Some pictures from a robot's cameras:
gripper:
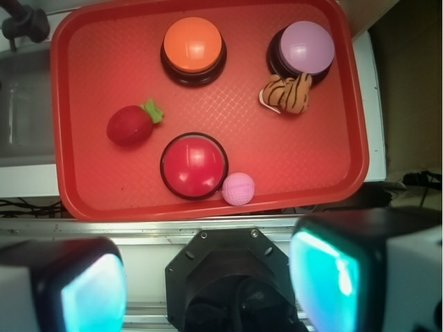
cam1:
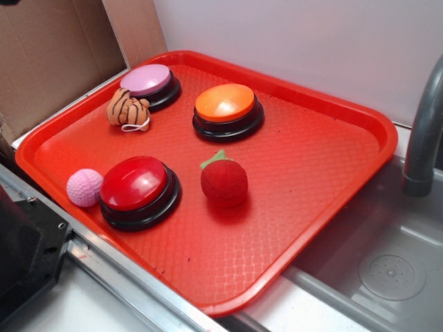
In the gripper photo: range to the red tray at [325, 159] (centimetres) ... 30
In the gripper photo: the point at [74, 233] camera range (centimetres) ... 29
